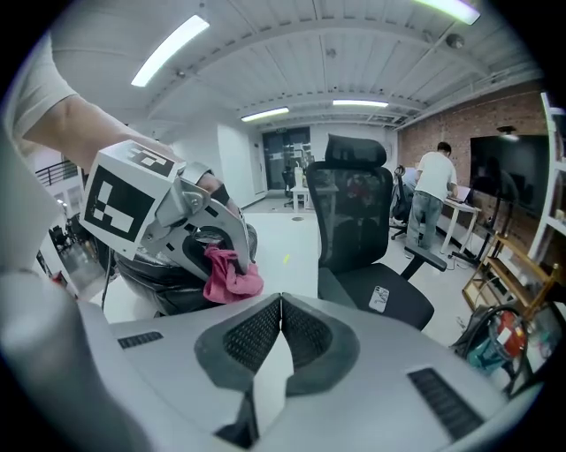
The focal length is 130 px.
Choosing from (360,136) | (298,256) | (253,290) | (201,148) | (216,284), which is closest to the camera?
(216,284)

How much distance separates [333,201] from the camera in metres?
0.591

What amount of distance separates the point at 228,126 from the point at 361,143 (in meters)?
3.652

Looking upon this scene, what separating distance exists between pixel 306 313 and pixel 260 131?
541.1 centimetres

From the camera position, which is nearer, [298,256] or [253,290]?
[253,290]

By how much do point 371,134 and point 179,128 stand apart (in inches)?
231.85

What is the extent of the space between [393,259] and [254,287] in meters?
1.985

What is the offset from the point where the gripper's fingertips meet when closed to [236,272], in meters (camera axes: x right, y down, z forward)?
(-0.053, 0.004, 0.061)

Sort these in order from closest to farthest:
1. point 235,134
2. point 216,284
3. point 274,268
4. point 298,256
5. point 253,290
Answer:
point 216,284 → point 253,290 → point 274,268 → point 298,256 → point 235,134

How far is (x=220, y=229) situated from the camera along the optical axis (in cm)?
13.8

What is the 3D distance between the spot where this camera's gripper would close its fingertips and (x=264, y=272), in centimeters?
21.7

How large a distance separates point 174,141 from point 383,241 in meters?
4.948

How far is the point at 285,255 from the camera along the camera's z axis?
0.373 m

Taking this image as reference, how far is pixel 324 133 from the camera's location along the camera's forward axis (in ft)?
12.698

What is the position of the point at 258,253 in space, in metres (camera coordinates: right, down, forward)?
(-0.070, 0.074, 0.391)

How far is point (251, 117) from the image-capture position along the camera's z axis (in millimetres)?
2617

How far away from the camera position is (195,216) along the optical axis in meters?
0.121

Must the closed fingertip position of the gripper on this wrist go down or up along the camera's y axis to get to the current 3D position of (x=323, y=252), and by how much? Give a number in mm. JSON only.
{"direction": "down", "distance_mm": 61}

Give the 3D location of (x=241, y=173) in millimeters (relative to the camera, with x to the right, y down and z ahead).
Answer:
(-1173, -1631, 3655)

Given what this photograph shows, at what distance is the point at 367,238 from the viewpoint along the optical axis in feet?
2.133

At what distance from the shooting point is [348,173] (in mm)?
580

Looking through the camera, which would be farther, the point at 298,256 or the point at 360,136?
the point at 360,136

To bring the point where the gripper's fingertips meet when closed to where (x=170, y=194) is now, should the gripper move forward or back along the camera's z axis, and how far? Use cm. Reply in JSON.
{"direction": "back", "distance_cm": 1.9}

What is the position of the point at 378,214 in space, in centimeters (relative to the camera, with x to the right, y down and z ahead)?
(51.5, -8.1, 62.7)

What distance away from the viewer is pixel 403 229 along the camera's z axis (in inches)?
74.05

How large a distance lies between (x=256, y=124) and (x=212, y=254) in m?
5.014

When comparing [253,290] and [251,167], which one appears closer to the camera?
[253,290]
